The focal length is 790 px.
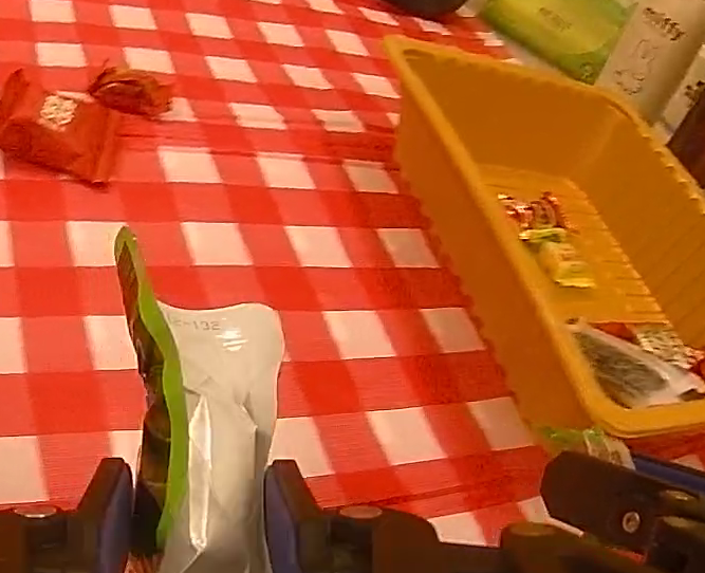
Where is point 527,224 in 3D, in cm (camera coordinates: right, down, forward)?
(10.6, -3.7, 46.7)

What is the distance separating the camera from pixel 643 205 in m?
0.508

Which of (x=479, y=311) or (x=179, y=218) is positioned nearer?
(x=179, y=218)

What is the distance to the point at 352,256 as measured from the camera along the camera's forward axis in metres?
0.400

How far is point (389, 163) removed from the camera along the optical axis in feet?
1.541

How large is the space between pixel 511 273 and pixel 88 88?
9.81 inches

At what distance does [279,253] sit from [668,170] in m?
0.284

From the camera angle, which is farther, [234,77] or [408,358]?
[234,77]

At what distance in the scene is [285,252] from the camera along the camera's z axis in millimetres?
381

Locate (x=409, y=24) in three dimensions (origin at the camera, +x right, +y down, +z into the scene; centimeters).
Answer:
(5.4, -22.2, 64.9)

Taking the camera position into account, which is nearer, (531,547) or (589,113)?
(531,547)

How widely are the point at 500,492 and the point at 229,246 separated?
0.168 metres

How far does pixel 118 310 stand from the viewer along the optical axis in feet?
1.036

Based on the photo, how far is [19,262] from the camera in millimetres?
311

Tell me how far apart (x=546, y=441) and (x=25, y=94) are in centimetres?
29.4

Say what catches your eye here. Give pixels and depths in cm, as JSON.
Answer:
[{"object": "crumpled silver-and-green pouch", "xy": [212, 453], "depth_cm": 13.9}]

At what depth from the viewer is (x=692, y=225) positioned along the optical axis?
0.477m

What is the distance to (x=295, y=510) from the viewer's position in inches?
4.39
